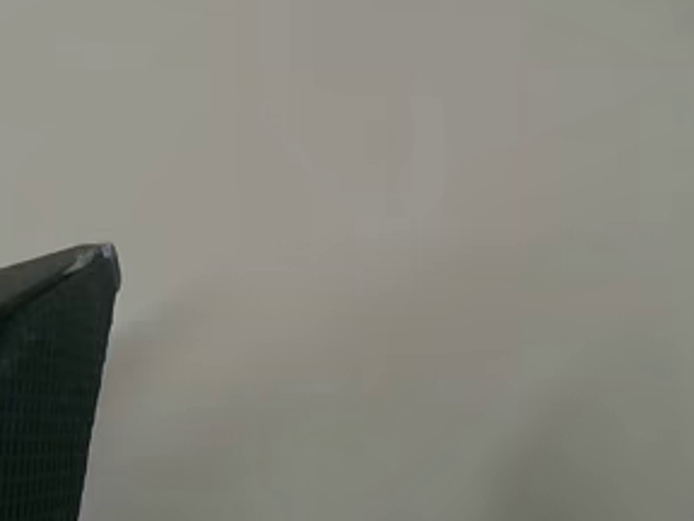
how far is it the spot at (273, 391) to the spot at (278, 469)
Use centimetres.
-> 1 centimeter.
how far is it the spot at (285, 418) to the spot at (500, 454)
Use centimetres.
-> 3 centimeters.
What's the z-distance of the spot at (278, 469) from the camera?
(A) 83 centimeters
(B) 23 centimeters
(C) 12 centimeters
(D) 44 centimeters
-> (C)
